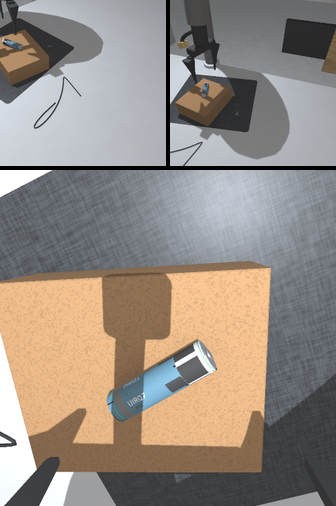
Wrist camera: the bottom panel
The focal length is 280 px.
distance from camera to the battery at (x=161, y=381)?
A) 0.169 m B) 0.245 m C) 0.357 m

A

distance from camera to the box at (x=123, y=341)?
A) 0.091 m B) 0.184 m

B

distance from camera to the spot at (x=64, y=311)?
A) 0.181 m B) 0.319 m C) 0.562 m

A

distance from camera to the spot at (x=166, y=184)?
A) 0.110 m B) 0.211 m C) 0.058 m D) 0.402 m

B

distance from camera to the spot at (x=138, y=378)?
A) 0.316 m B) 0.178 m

B

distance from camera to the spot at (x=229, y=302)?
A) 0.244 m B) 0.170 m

B

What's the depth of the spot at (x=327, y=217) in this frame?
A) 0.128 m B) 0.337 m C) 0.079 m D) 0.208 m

D

